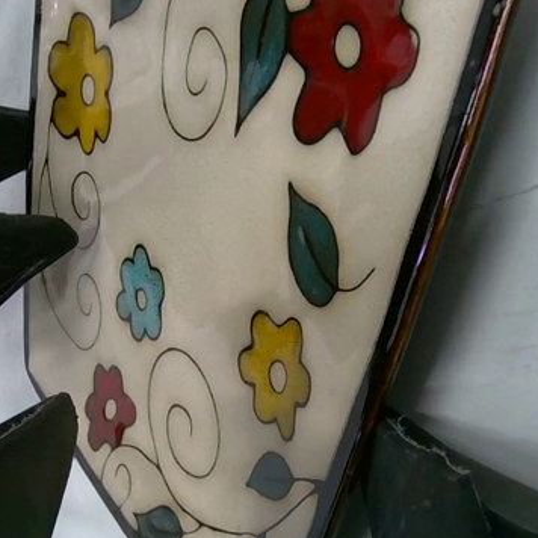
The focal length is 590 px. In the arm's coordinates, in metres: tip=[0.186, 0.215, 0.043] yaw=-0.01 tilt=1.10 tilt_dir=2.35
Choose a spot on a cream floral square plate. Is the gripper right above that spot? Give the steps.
Cream floral square plate: at (256, 138)
Going straight down, the gripper lands at: (277, 399)
Error right in the image ~ -0.011 m
Error up in the image ~ 0.068 m
Image right, in the arm's axes = (cos(yaw), sin(yaw)) = (cos(-0.01), sin(-0.01)) = (1.000, -0.010)
Image up, in the arm's axes = (-sin(yaw), cos(yaw)) = (0.010, 1.000)
Move = error right * image right + error up * image up = -0.011 * (1.000, -0.010) + 0.068 * (0.010, 1.000) = (-0.010, 0.068) m
New position = tip + move = (0.186, 0.215) + (-0.010, 0.068) = (0.176, 0.283) m
Distance to move = sqrt((-0.010)**2 + 0.068**2) = 0.069 m
Lined up (within 0.02 m)? 0.069 >= 0.02, so no
